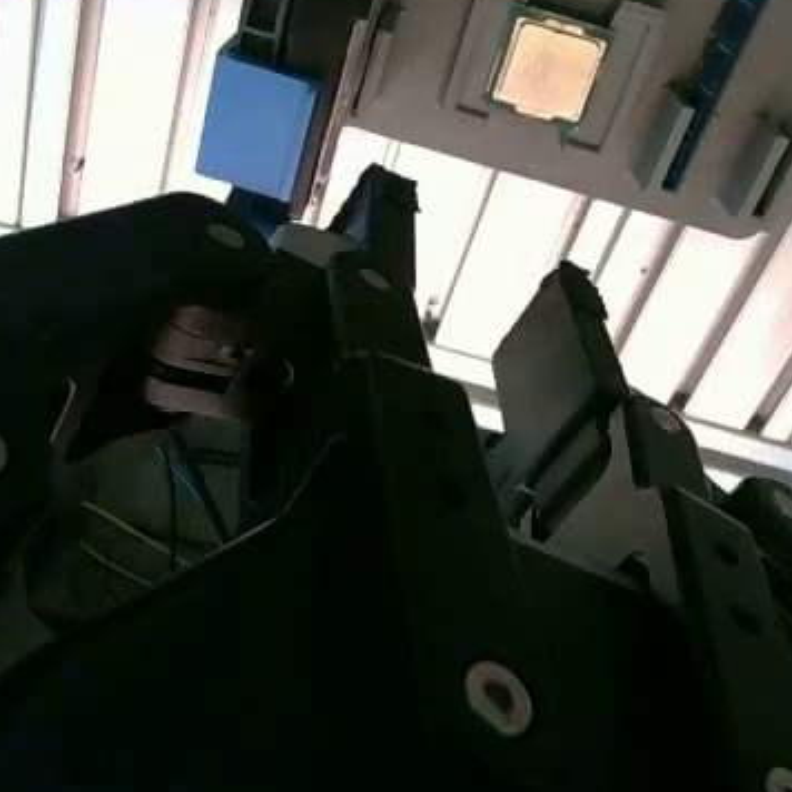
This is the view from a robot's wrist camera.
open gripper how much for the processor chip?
32 mm
